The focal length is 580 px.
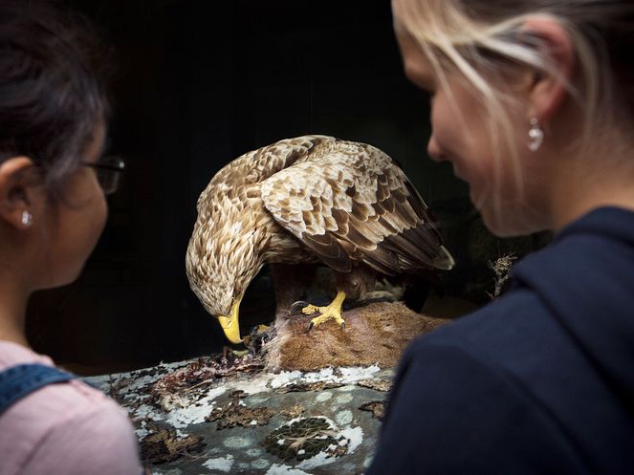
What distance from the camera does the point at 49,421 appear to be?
521 millimetres

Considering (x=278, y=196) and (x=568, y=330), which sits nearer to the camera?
(x=568, y=330)

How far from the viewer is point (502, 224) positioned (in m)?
0.65

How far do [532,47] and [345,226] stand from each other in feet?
4.90

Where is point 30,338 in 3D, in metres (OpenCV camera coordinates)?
(-0.68, 0.24, 1.36)

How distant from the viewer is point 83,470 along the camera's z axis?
524 mm

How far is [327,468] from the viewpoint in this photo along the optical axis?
1.42 m

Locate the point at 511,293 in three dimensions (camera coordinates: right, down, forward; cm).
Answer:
(17, 5, 49)

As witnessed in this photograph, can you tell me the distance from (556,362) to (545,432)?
5 cm

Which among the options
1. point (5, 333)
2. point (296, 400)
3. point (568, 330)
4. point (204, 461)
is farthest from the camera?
point (296, 400)

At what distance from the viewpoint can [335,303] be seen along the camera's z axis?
6.66 feet

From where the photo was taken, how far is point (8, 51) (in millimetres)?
574

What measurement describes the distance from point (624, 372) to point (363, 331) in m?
1.62

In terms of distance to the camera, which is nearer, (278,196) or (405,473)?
(405,473)

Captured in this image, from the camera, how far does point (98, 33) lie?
857mm

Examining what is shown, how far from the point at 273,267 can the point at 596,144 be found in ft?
5.12

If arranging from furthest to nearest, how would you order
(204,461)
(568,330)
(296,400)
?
(296,400), (204,461), (568,330)

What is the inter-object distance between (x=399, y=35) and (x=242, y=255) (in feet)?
4.38

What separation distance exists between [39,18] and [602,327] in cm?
64

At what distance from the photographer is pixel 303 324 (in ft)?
6.61

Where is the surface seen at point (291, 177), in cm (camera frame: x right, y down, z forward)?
(-9, -20, 193)

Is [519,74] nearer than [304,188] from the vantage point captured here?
Yes

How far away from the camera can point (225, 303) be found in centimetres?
183
